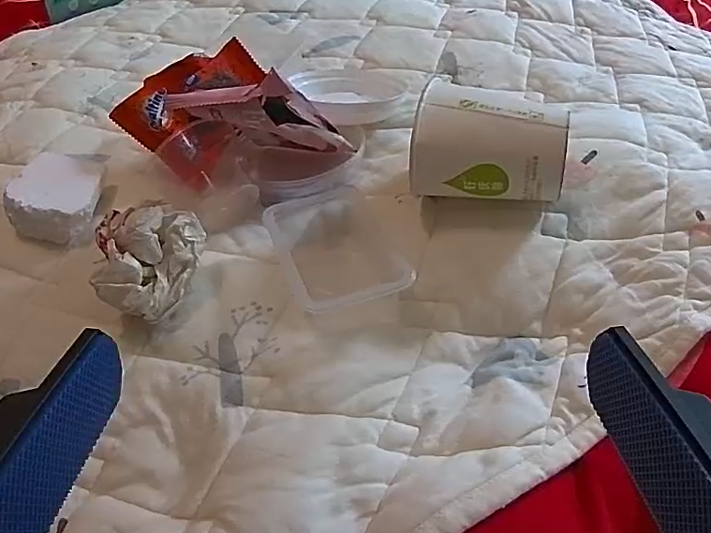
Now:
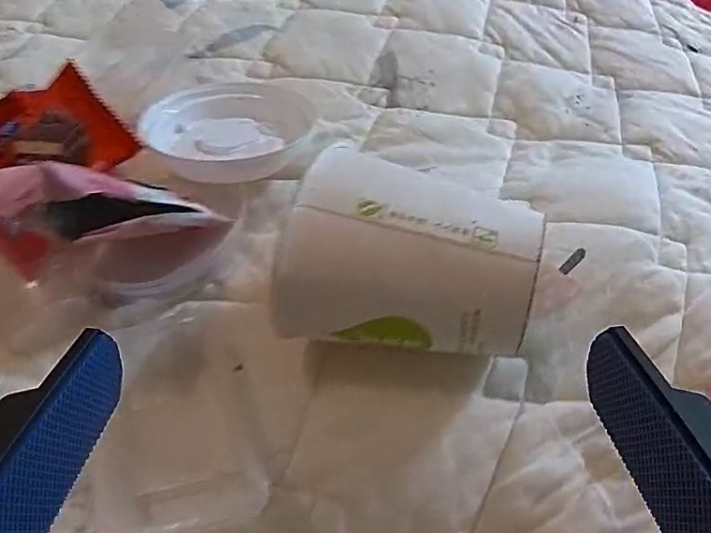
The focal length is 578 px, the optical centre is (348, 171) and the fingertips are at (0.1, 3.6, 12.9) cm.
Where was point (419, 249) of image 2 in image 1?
[499, 125]
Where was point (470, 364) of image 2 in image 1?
[531, 210]
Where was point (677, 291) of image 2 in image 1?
[661, 177]
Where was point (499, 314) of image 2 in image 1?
[549, 163]
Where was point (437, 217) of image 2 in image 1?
[508, 107]
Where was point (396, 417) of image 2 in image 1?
[485, 246]
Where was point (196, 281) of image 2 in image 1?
[333, 186]
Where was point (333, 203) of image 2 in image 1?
[444, 101]
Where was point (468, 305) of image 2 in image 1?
[530, 154]
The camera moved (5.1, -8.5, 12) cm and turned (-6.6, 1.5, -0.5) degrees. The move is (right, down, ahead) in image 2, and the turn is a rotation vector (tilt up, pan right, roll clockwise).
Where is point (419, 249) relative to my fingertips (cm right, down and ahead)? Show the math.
Match in image 1: (499, 125)
Lens distortion: small
Corrected for the turn = (499, 125) rotated by (6.6, -1.5, 0.5) degrees = (486, 59)
Shift in y = 59 - 249 = -190 px
Pixels from centre = 59 - 171 = -112 px
Depth = (focal length · move down - pixels from centre · move ahead) / shift = (578 · (-8.5) - (-112) · 12) / (-190) = (-4913 - (-1344)) / (-190) = -3569 / (-190) = 18.8 cm
Right of the camera = (x - centre x) · depth / focal length = (419 - 348) · 18.8 / 578 = 2.3 cm
Down from the camera = (y - centre y) · depth / focal length = (249 - 171) · 18.8 / 578 = 2.5 cm
Offset = (right, down, depth) - fingertips = (2.3, 2.5, 18.8) - (0.1, 3.6, 12.9) = (2.2, -1.1, 5.9) cm
Between the fingers? no
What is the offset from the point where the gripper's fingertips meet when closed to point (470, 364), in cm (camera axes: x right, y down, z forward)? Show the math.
Match in image 1: (531, 210)
Lens distortion: small
Corrected for the turn = (531, 210) rotated by (6.6, -1.5, 0.5) degrees = (514, 145)
Shift in y = 145 - 364 = -219 px
Pixels from centre = 145 - 171 = -26 px
Depth = (focal length · move down - pixels from centre · move ahead) / shift = (578 · (-8.5) - (-26) · 12) / (-219) = (-4913 - (-312)) / (-219) = -4601 / (-219) = 21.0 cm
Right of the camera ≈ 4.7 cm
Down from the camera ≈ 7.4 cm
Offset = (right, down, depth) - fingertips = (4.7, 7.4, 21.0) - (0.1, 3.6, 12.9) = (4.6, 3.8, 8.1) cm
Between the fingers? no
